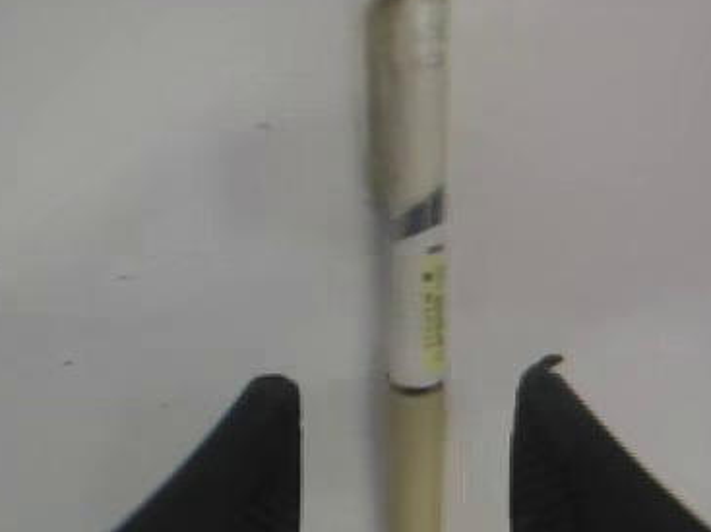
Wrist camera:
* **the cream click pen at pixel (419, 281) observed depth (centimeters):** 18.8
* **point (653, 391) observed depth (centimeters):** 20.3
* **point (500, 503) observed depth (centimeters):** 20.9
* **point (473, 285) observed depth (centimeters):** 19.4
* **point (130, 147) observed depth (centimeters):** 18.1
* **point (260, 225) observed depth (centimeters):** 18.7
